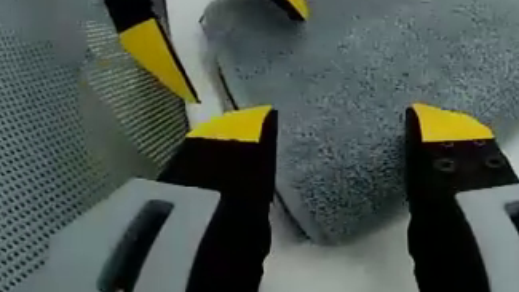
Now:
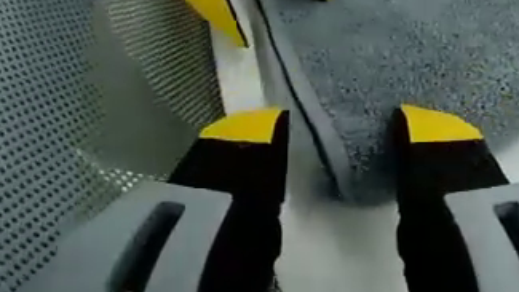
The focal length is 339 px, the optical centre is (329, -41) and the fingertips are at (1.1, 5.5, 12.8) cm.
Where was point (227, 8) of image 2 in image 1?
[173, 62]
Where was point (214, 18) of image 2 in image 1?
[163, 74]
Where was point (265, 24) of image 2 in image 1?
[222, 81]
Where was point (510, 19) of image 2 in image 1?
[461, 50]
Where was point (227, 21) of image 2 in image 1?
[175, 76]
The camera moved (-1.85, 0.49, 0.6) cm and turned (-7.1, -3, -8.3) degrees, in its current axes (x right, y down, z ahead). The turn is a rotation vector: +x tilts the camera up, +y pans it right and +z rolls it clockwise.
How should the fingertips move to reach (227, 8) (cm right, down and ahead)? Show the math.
Match in image 1: (173, 62)
Lens distortion: too large to triangulate
Estimated depth ≈ 15.9 cm
Right of the camera ≈ -5.0 cm
Down from the camera ≈ 2.4 cm
From the fingertips = (right, down, depth) − fingertips = (-5.0, 2.4, 15.9) − (1.1, 5.5, 12.8) = (-6.1, -3.1, 3.1) cm
Between the fingers? no
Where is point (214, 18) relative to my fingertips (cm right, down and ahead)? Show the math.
Match in image 1: (163, 74)
Lens distortion: too large to triangulate
Estimated depth ≈ 15.7 cm
Right of the camera ≈ -5.6 cm
Down from the camera ≈ 2.9 cm
From the fingertips = (right, down, depth) − fingertips = (-5.6, 2.9, 15.7) − (1.1, 5.5, 12.8) = (-6.7, -2.6, 2.9) cm
Between the fingers? no
